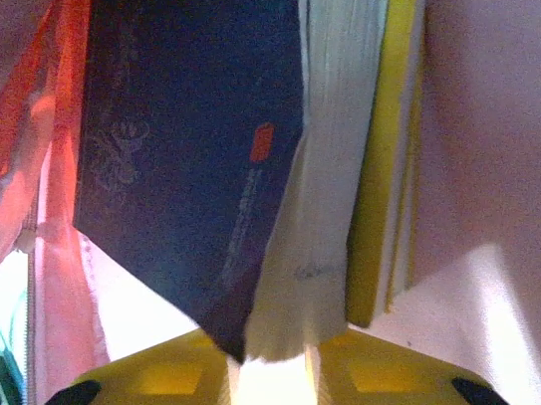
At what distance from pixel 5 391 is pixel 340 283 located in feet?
1.314

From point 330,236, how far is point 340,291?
13 mm

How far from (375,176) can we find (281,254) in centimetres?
2.6

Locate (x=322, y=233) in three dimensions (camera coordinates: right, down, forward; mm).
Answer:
(10, 6, 75)

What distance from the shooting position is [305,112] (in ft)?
0.223

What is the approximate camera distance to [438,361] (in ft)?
0.229

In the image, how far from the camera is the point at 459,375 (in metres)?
0.065

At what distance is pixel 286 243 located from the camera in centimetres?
7.2

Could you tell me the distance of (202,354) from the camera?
7.3 centimetres

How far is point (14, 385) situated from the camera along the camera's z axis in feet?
1.109

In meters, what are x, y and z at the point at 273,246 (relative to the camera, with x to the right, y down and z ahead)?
(0.001, 0.008, 0.072)

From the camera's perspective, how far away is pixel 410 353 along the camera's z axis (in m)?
0.073

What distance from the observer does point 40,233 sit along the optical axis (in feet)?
0.684

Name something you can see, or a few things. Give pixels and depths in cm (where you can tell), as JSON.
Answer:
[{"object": "dark blue book", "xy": [185, 122]}, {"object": "yellow book", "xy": [385, 152], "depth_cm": 7.9}]
